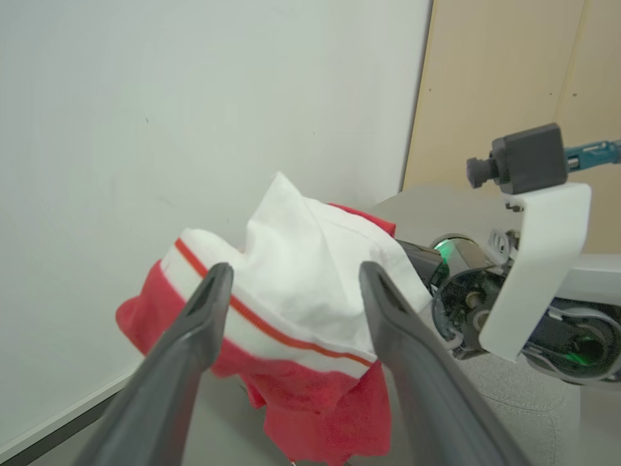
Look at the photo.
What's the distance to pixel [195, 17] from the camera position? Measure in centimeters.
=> 61.7 cm
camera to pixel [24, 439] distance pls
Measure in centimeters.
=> 51.2 cm
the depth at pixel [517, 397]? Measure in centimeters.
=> 39.1 cm
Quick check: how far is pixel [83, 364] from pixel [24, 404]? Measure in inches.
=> 4.4 in
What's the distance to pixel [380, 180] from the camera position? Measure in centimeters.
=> 150.4 cm
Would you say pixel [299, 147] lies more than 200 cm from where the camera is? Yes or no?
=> No
